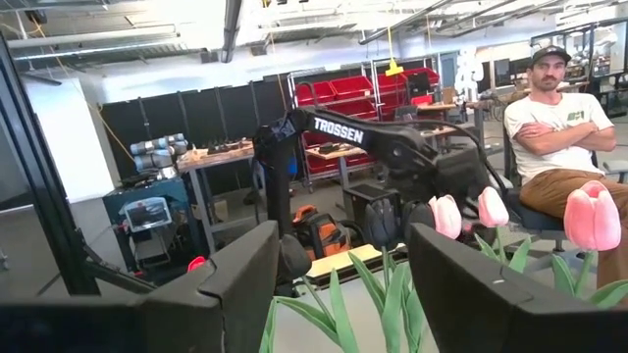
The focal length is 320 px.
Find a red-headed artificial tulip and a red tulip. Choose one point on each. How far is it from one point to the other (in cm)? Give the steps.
Red-headed artificial tulip: pixel (492, 207), depth ~ 36.8 cm
Red tulip: pixel (592, 214), depth ~ 22.4 cm
Gap in the image plane ~ 1.2 cm
Depth gap = 36.8 - 22.4 = 14.4 cm
Total distance = sqrt(gap in the image plane**2 + depth gap**2) = sqrt(1.2**2 + 14.4**2) = 14.4 cm
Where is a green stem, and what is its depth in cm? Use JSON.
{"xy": [590, 254], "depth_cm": 24.2}
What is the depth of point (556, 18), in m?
4.733
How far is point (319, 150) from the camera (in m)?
3.324
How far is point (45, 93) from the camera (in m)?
4.168
